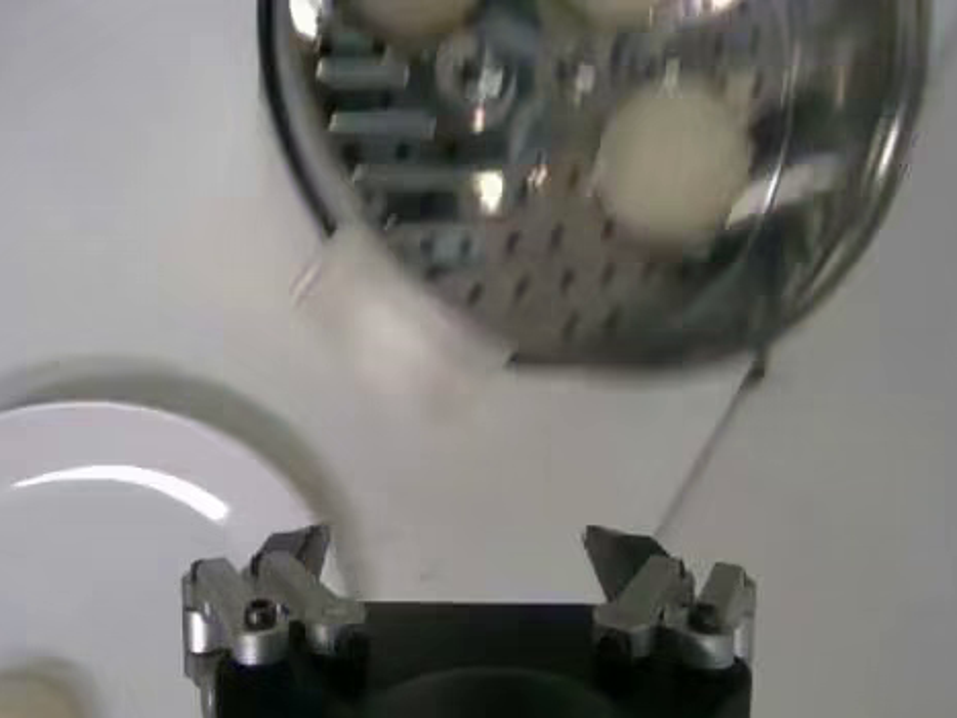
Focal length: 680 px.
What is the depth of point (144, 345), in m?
0.423
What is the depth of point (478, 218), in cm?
32.6
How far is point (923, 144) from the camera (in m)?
0.591
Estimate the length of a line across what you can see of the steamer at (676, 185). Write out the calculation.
Real span ≈ 27.2 cm
Endpoints: (302, 185), (900, 185)
Apparent span = 900 - 302 = 598 px
